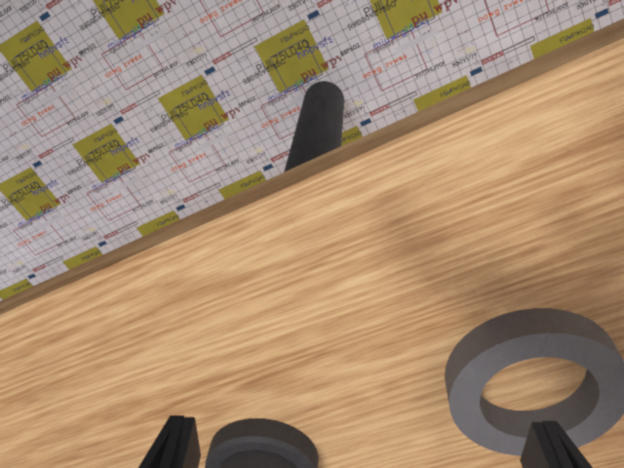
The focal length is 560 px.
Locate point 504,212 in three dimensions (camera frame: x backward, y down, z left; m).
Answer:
(-0.325, -0.013, -0.112)

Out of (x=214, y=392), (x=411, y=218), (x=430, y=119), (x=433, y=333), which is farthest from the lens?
(x=214, y=392)

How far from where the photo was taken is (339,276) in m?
0.358

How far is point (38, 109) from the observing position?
1291 millimetres

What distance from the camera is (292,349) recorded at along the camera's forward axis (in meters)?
0.394

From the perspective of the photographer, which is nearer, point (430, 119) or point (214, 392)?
point (430, 119)

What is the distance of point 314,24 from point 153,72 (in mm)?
369

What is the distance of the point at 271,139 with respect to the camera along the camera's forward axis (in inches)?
50.72

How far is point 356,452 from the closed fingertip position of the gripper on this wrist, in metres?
0.348

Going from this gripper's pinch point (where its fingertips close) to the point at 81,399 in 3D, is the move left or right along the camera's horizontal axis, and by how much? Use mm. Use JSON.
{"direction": "left", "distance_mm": 192}

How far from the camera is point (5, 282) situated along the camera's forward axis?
5.153 feet

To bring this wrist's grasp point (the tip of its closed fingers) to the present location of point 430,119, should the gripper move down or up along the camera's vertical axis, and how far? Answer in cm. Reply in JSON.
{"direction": "up", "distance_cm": 10.9}

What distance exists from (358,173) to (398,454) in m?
0.249

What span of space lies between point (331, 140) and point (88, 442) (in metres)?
0.626

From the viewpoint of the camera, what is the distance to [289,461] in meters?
0.426

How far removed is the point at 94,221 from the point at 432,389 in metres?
1.234

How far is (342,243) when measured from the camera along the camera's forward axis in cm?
34.5

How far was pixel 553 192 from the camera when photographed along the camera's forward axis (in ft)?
1.039

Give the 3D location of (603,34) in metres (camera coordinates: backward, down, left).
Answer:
(-0.288, -0.103, -0.150)

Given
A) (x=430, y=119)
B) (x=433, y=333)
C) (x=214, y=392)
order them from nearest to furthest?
(x=430, y=119) < (x=433, y=333) < (x=214, y=392)

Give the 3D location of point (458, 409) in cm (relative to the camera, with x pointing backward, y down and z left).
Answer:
(-37.9, 12.0, -10.0)

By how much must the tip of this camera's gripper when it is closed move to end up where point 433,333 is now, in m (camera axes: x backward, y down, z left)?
(-0.252, 0.022, -0.071)

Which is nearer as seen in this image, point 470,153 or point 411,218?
point 470,153

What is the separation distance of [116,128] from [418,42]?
70.9cm

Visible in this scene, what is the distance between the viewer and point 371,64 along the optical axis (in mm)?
1183

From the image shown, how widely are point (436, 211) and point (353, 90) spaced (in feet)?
3.068
